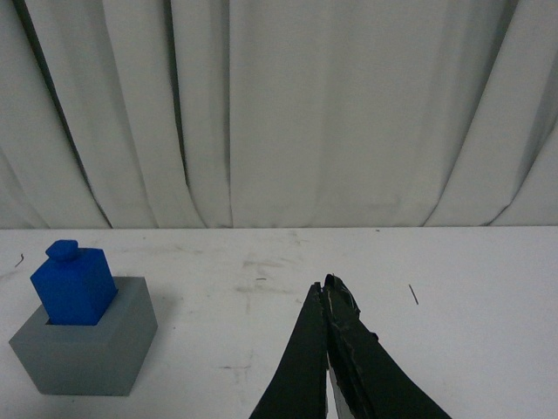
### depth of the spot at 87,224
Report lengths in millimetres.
596mm

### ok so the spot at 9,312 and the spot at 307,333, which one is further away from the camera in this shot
the spot at 9,312

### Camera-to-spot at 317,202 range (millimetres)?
565mm

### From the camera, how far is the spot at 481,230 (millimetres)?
593mm

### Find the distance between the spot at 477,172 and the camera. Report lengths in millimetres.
520mm

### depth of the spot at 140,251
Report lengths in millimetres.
550mm

